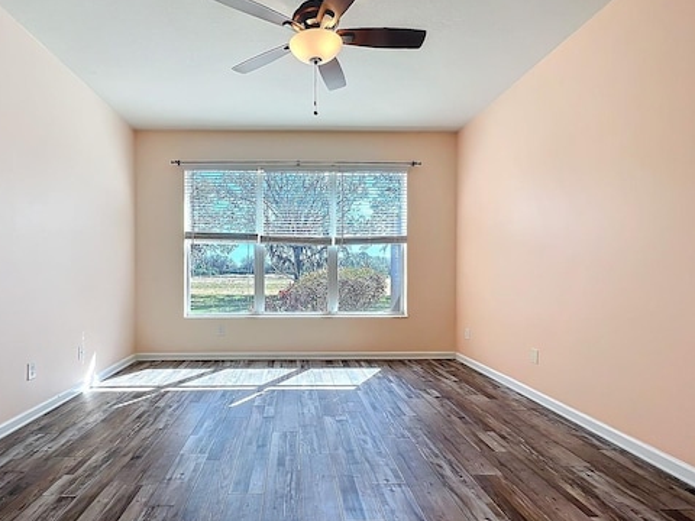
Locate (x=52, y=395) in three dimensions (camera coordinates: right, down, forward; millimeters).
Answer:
(-2295, 1053, 3013)

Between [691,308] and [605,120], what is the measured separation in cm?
129

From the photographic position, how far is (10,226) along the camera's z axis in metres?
2.56

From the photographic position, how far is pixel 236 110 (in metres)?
4.31

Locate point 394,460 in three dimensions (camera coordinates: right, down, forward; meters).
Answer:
(0.26, 1.13, 2.38)

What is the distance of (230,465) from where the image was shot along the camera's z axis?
2.23 metres

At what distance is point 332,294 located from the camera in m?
5.13

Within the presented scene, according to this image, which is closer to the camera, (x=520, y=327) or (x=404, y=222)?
(x=520, y=327)

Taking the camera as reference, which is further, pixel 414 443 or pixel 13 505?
pixel 414 443

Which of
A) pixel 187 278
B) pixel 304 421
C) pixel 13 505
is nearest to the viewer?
pixel 13 505

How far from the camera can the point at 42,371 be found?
289 cm

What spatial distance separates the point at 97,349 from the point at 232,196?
225 centimetres

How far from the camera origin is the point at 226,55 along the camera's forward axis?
10.5 ft

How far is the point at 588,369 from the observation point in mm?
3030

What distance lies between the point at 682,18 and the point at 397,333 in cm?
366

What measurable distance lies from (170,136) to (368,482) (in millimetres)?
4373

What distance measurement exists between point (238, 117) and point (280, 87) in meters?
0.95

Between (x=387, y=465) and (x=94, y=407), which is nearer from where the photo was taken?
(x=387, y=465)

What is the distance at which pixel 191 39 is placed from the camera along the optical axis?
295 cm

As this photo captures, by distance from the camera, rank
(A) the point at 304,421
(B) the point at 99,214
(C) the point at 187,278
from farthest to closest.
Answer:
(C) the point at 187,278
(B) the point at 99,214
(A) the point at 304,421

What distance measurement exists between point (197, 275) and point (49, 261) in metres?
1.99

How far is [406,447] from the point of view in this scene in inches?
101

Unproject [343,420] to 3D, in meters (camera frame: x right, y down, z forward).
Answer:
(-0.04, 1.14, 2.98)
